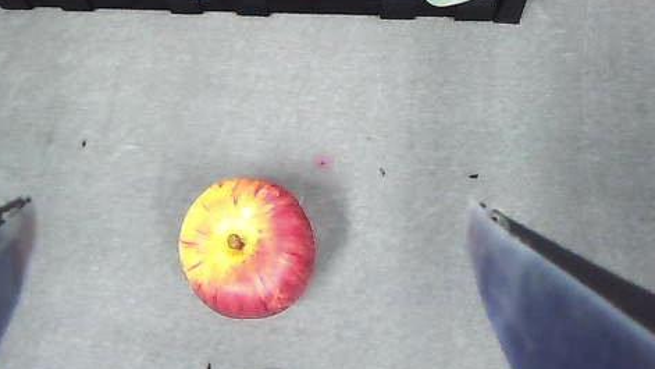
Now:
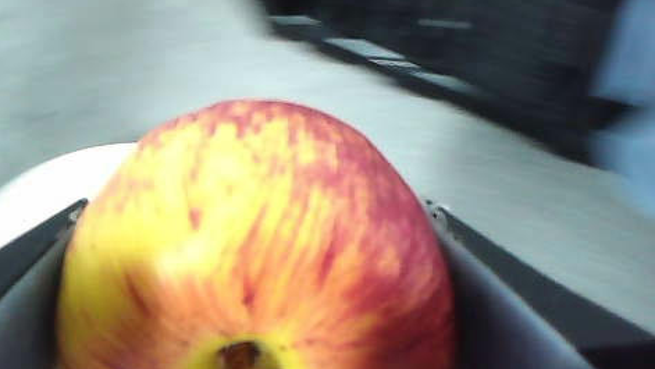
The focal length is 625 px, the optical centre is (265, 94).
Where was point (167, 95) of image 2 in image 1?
out of view
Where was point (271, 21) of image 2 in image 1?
out of view
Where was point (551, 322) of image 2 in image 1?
on the gripper
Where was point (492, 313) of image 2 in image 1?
on the gripper
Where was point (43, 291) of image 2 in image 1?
on the gripper
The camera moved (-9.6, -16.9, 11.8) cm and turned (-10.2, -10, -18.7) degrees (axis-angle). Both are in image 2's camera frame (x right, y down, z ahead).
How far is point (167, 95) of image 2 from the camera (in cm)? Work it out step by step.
In image 1: out of view, so can't triangulate
Estimated depth ≈ 36.5 cm
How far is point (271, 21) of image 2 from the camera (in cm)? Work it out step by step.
In image 1: out of view, so can't triangulate
Estimated depth ≈ 34.9 cm
